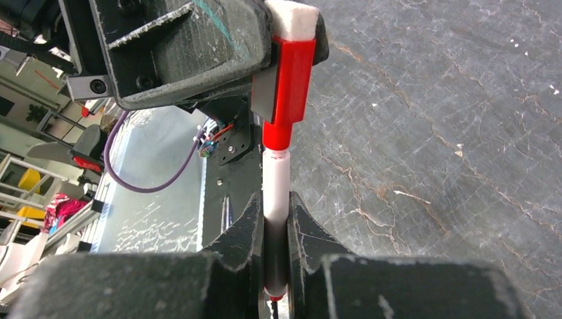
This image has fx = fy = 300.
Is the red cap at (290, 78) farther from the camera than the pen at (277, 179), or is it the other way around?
The pen.
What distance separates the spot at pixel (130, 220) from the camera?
0.599 m.
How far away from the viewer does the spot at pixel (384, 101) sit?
0.332 m.
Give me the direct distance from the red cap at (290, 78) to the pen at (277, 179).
0.035 m.
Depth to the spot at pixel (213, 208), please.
0.437 m.
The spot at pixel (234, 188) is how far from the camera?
0.429 m.
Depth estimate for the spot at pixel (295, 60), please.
0.078 m.
